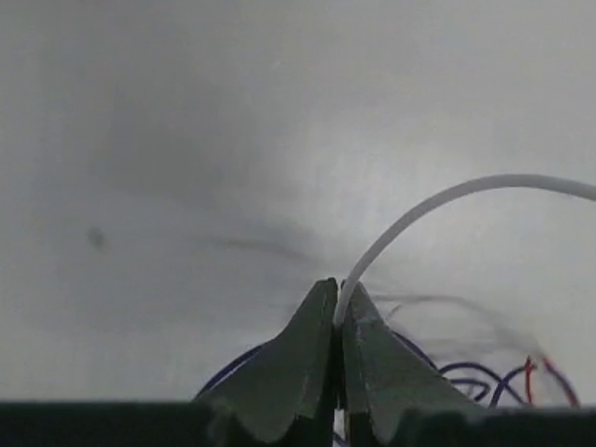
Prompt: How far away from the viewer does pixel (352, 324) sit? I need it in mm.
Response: Looks like 110 millimetres.

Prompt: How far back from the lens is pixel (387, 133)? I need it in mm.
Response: Roughly 171 millimetres from the viewpoint.

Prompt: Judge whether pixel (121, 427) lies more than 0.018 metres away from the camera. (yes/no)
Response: yes

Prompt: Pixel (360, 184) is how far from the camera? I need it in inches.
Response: 6.8 inches from the camera.

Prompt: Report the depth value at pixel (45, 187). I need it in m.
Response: Its depth is about 0.162 metres.

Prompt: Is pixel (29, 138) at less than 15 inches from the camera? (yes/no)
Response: yes

